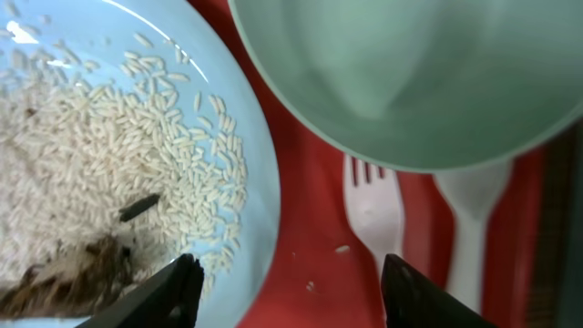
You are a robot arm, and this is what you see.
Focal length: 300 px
Would you need to subtract from the plate at x=167, y=19's x-coordinate to reach the centre's x?
No.
Suppose you stand behind the camera facing the same way. Which shoulder, left or right, is the plate at x=167, y=19 closer to?
Left.
